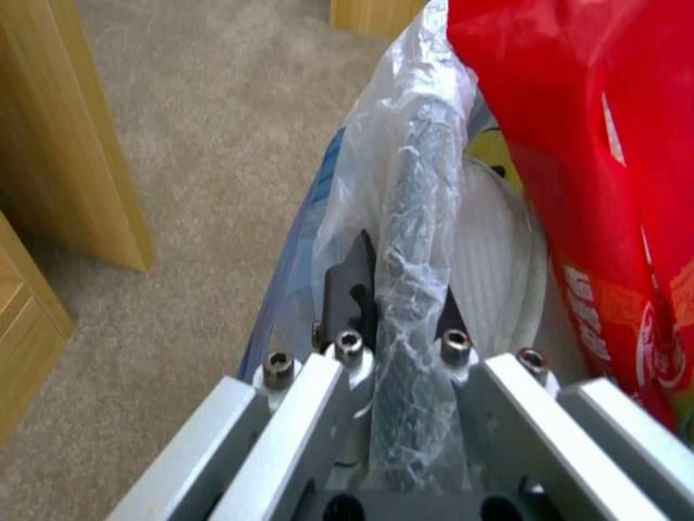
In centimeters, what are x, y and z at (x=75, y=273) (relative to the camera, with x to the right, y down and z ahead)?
(-37.0, 1.3, 48.1)

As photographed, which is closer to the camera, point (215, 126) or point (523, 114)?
point (523, 114)

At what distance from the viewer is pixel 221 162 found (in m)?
0.62

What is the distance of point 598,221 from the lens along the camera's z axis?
0.11 metres

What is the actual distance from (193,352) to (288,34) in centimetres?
66.2

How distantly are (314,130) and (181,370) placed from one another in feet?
1.38

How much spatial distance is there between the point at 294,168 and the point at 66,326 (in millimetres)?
376

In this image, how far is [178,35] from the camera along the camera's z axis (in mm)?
802

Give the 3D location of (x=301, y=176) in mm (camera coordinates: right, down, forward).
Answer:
(-79, -113, 634)

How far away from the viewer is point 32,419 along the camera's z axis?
15.20 inches

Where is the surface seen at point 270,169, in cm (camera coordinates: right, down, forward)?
(-13.3, -12.3, 63.2)

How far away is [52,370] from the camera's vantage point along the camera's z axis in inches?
16.32

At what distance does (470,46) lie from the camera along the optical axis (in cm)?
10.2

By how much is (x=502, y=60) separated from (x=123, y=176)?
1.463ft

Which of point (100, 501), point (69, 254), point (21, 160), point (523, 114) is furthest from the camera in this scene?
point (69, 254)

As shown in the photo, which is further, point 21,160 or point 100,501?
point 21,160

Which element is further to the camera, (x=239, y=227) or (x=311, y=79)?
(x=311, y=79)

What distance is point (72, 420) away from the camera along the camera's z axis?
392 mm

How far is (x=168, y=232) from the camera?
21.14 inches

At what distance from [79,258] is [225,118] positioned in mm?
313

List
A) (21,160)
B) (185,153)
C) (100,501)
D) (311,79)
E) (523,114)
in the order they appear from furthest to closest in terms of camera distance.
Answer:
(311,79), (185,153), (21,160), (100,501), (523,114)

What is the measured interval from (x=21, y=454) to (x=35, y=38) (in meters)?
0.31

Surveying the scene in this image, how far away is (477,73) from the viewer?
104 mm
